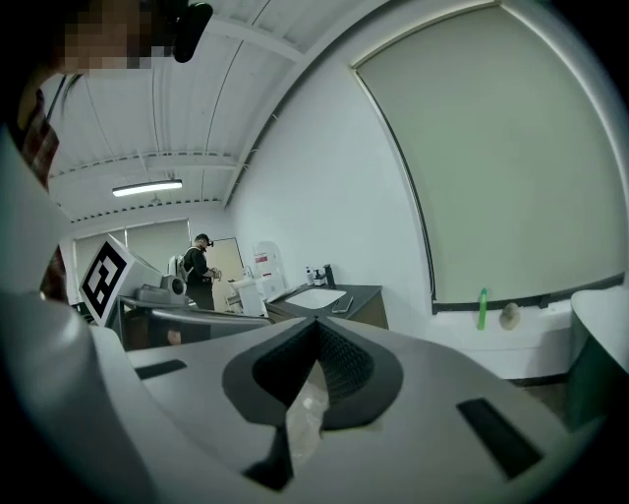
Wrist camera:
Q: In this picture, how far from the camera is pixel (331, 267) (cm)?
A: 122
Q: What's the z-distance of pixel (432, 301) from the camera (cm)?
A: 82
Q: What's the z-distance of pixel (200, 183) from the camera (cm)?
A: 262
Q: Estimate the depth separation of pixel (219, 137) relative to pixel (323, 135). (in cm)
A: 65
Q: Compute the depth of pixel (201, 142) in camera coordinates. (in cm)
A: 162
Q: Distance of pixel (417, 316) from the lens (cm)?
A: 76
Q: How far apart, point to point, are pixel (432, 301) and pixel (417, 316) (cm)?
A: 19
